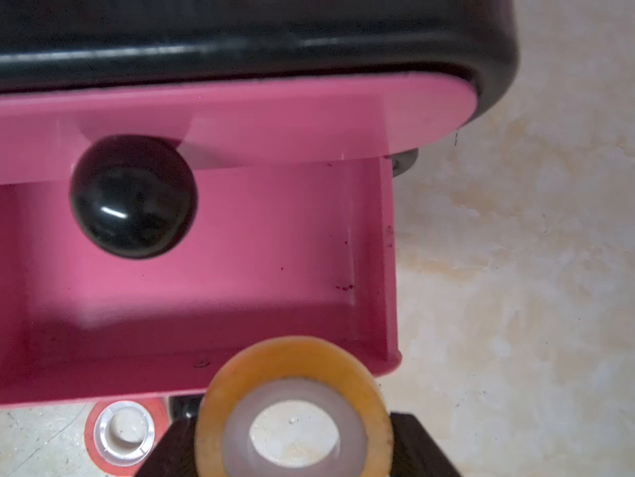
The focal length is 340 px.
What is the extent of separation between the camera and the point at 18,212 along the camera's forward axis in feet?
0.486

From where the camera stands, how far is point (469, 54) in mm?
71

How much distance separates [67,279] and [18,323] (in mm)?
26

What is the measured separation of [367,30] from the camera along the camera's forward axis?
65 mm

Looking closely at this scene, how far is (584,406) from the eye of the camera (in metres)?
0.266

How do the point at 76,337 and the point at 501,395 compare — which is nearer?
the point at 76,337

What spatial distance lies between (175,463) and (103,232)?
53mm

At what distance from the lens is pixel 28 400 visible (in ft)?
0.414

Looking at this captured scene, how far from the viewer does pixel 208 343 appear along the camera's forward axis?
0.170 meters

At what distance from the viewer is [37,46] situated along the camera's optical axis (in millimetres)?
58

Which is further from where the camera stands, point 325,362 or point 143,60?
point 325,362

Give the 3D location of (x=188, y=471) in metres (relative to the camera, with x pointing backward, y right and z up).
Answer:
(-0.071, -0.028, -0.047)

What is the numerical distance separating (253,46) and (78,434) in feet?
0.882

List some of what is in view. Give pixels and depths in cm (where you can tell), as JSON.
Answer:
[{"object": "open pink drawer", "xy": [168, 286], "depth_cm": 16.9}, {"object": "yellow-orange tape ring", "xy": [290, 356]}]

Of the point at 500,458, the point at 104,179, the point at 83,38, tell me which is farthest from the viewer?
the point at 500,458

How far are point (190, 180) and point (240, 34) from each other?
4.1 cm

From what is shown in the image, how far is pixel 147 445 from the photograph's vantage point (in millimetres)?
218

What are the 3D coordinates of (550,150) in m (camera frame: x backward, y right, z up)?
(-0.280, 0.176, 0.062)
